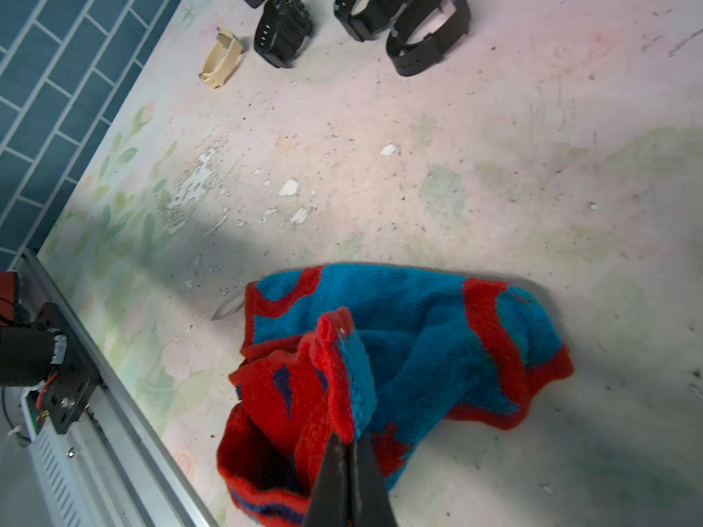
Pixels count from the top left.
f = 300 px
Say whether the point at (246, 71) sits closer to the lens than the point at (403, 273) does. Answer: No.
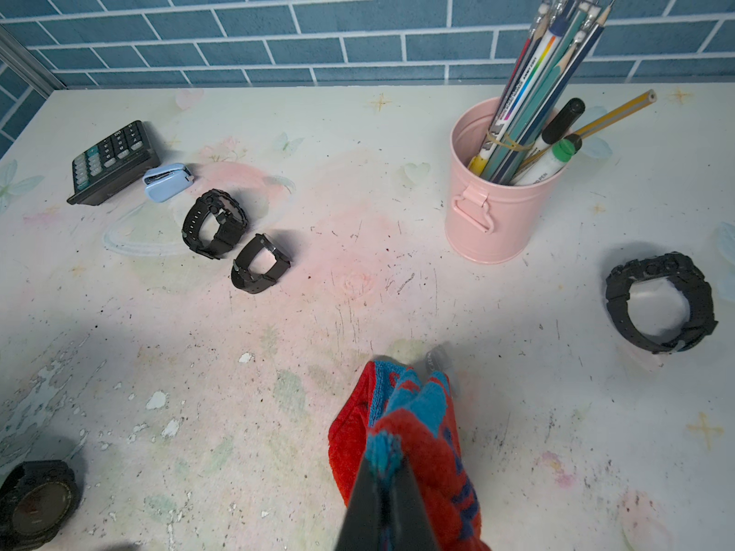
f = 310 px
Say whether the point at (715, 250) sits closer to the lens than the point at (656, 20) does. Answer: Yes.
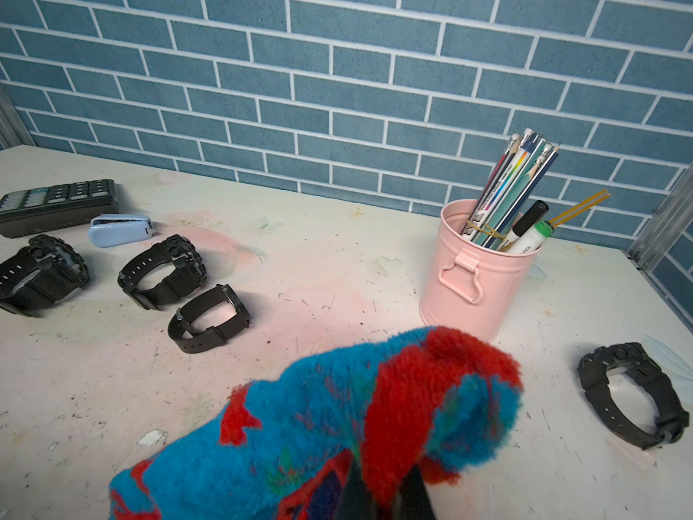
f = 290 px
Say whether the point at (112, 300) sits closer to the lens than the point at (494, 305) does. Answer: No.
